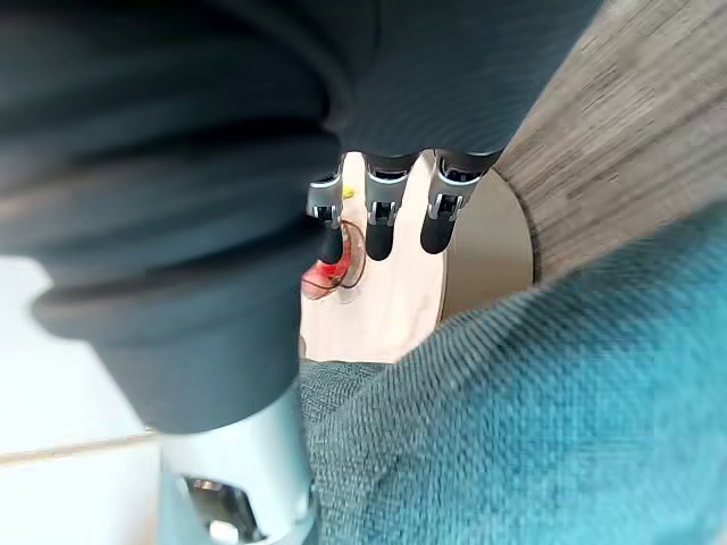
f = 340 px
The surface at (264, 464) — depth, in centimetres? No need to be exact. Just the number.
8
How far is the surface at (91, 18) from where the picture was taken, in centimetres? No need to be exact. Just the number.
4
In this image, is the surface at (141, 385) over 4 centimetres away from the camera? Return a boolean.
True
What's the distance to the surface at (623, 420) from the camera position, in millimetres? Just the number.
94
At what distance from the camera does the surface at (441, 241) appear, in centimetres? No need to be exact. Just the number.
18
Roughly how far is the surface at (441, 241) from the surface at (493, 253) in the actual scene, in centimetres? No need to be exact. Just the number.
50
